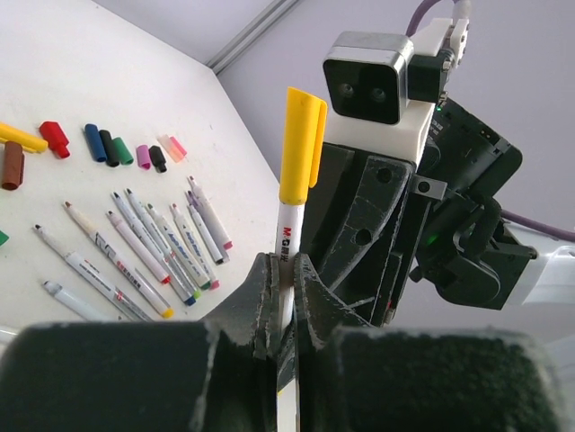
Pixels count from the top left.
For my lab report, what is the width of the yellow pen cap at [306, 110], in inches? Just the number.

0.6

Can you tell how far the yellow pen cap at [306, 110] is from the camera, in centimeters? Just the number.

11.8

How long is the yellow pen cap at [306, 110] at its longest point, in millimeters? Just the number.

40

